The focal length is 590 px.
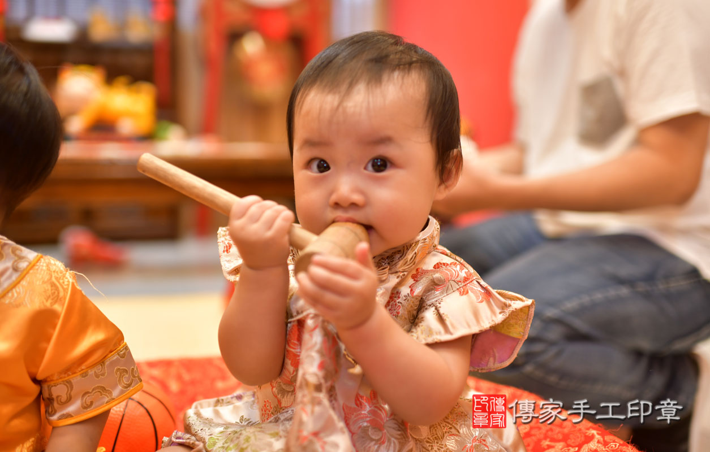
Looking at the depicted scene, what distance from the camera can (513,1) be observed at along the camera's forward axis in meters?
2.31

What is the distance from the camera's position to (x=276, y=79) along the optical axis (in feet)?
13.4

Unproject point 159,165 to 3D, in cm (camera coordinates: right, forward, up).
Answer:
(-17, 52, 5)

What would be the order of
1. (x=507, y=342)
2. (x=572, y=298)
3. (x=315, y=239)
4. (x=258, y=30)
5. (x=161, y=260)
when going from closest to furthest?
1. (x=315, y=239)
2. (x=507, y=342)
3. (x=572, y=298)
4. (x=161, y=260)
5. (x=258, y=30)

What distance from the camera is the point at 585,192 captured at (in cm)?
105

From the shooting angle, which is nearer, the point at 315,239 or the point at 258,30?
the point at 315,239

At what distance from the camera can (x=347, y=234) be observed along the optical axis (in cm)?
47

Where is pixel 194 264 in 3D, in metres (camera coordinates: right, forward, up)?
(-0.86, 3.18, -0.20)

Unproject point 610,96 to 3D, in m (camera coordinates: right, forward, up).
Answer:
(0.50, 1.16, 0.25)

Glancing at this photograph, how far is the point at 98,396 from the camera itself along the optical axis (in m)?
0.54

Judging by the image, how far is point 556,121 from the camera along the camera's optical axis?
4.32ft

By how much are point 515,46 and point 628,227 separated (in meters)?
1.39

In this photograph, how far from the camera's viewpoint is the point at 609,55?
112 centimetres

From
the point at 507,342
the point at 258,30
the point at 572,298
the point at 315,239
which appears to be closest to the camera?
the point at 315,239

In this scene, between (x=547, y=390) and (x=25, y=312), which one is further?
(x=547, y=390)

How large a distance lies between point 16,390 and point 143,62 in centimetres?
366

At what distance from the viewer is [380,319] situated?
0.47 meters

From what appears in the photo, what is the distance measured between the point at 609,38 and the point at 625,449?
0.76 meters

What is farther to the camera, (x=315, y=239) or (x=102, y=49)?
(x=102, y=49)

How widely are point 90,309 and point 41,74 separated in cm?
23

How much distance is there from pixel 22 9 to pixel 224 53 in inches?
47.3

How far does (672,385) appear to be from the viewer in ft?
3.22

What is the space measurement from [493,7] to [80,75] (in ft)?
6.22
